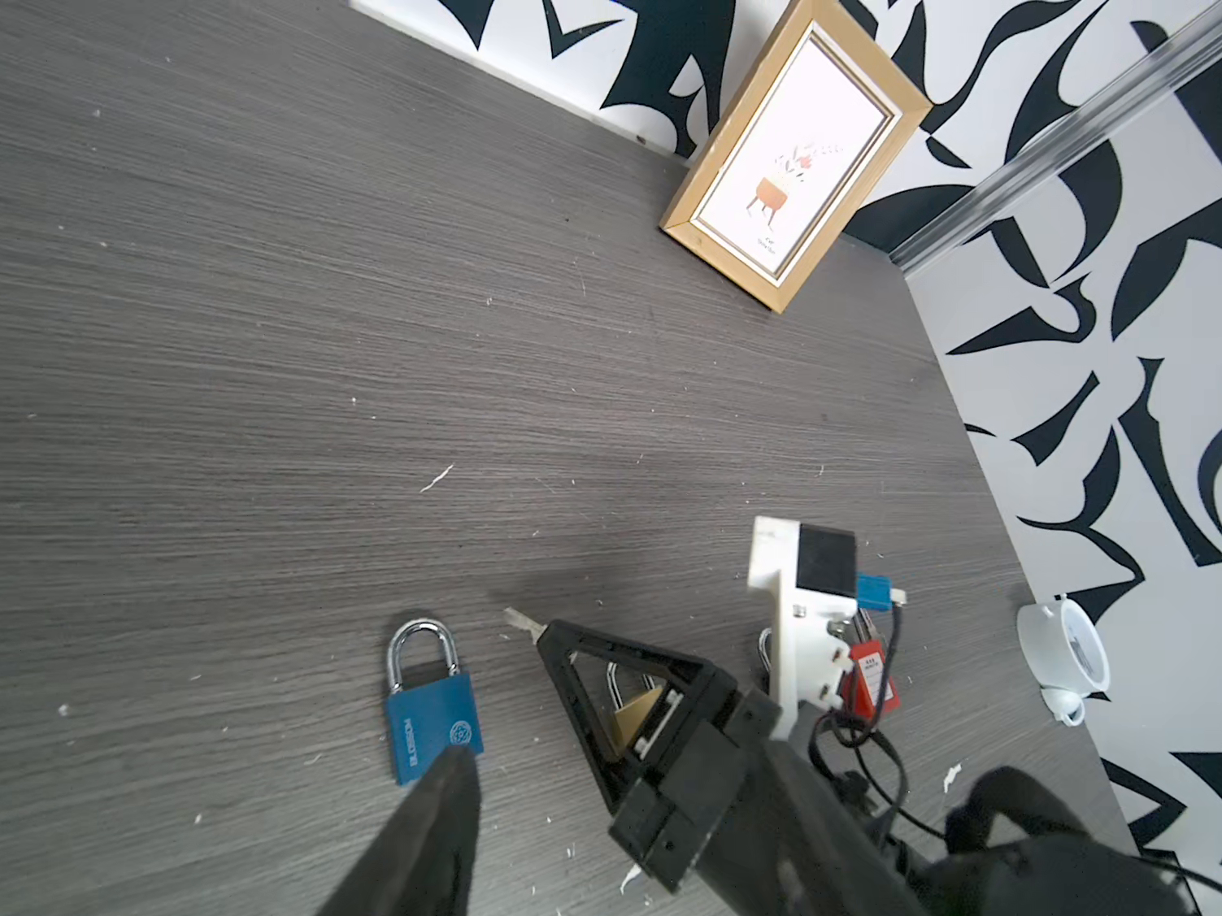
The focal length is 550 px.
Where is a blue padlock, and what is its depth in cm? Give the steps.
Location: (432, 713)
Edges: (386, 705), (472, 691)
Apparent size = √((472 - 386)² + (705 - 691)²) = 87 px
Physical size ≈ 3.6 cm
Depth = focal length · physical size / apparent size = 550 · 3.6 / 87 = 22.8 cm
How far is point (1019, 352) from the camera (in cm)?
70.8
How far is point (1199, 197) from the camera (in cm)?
57.7
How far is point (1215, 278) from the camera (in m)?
0.564
